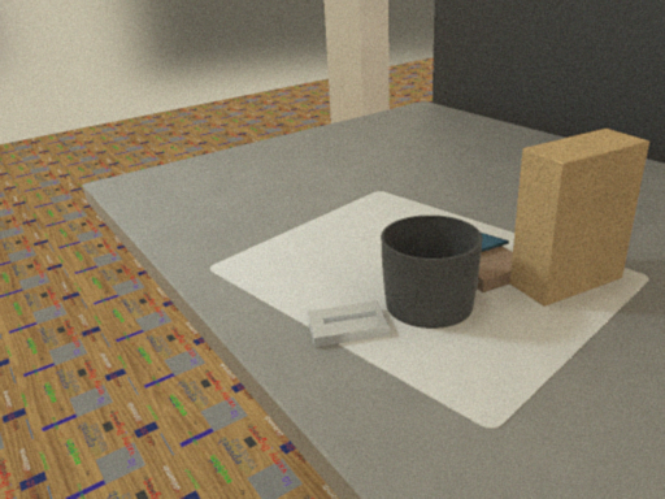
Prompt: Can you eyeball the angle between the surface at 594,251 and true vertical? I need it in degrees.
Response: 0°.

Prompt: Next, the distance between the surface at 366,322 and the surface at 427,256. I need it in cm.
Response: 10 cm.

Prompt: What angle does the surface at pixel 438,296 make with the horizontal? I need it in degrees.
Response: 87°.

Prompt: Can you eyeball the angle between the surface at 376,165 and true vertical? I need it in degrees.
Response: 90°.

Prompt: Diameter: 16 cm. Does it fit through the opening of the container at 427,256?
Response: Nope.

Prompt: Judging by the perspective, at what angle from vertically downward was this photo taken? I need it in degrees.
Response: 62°.

